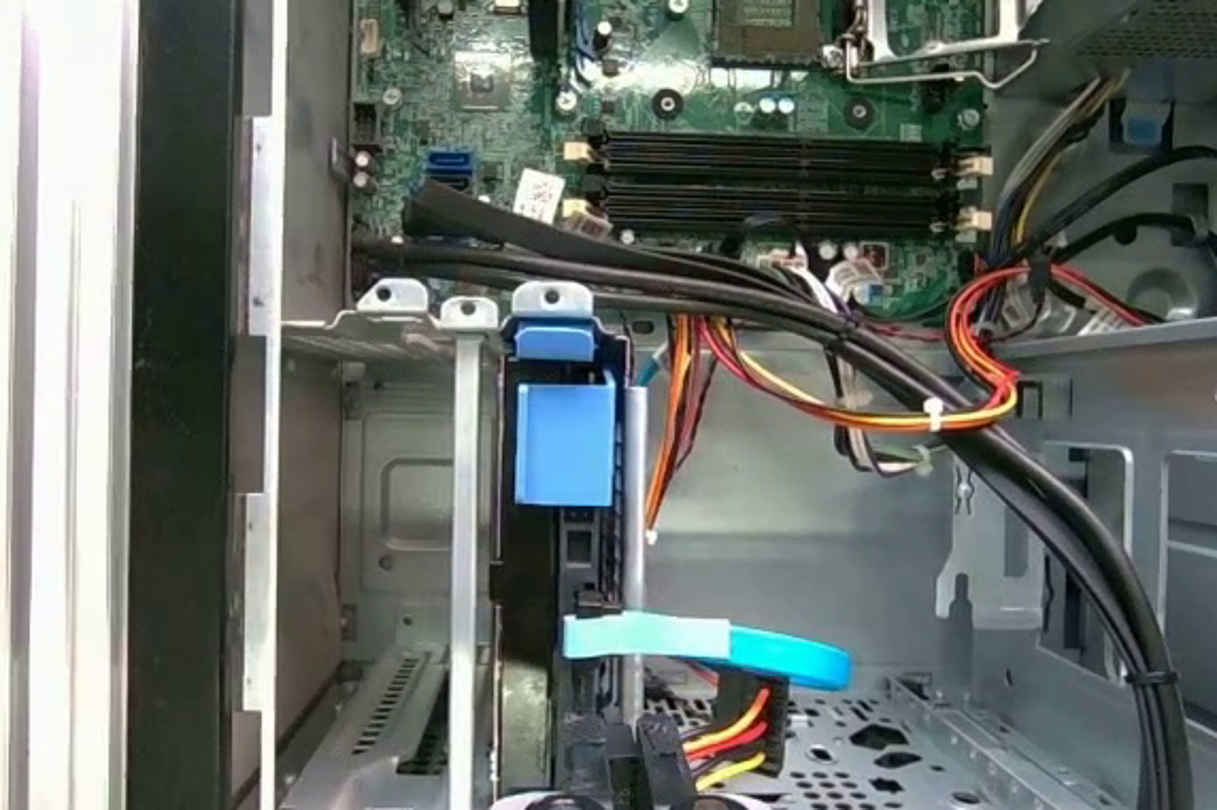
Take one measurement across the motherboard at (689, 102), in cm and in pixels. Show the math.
Actual span: about 24.4 cm
Endpoints: (354, 99), (984, 105)
Apparent span = sqrt((984 - 354)^2 + (105 - 99)^2) = 630 px
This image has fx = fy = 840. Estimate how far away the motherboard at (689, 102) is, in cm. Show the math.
Depth = focal length * actual span / apparent span = 840 * 24.4 / 630 = 32.5 cm
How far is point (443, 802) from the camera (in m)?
0.202
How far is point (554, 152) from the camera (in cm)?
32.1
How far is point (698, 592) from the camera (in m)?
0.342
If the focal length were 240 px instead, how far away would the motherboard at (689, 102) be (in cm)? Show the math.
Depth = focal length * actual span / apparent span = 240 * 24.4 / 630 = 9.3 cm
